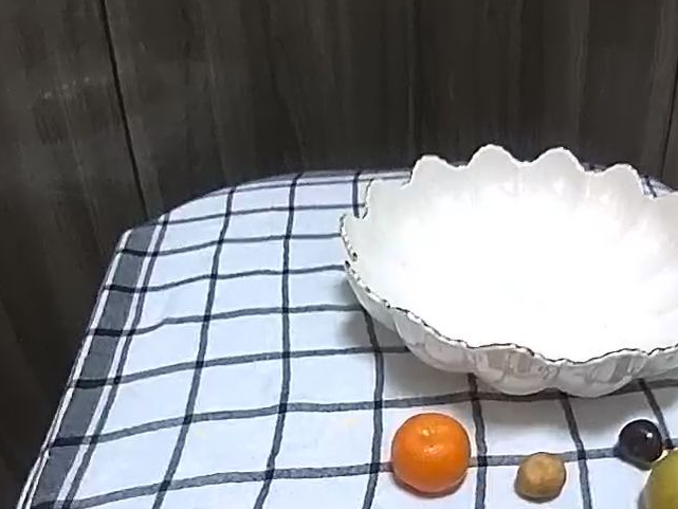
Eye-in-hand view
- Would getting the small round orange mandarin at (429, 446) to the white scalloped ceramic bowl at (542, 274) involve moving it closer to the camera or farther from the camera?
[A] closer [B] farther
- [B]
- Compared with the small round orange mandarin, is the white scalloped ceramic bowl at (542, 274) on the right or the left in the picture?
[A] left [B] right
- [B]
- Measured from the camera's view, what's the offset of the tan round fruit at (542, 474) from the small round orange mandarin at (429, 446) in left/right, up/down and forward/back?
[A] right 0.06 metres, down 0.02 metres, back 0.01 metres [B] left 0.06 metres, down 0.02 metres, back 0.01 metres
- [A]
- Looking at the gripper camera image, is the small round orange mandarin wider than 0.02 metres?
[A] Yes [B] No
- [A]
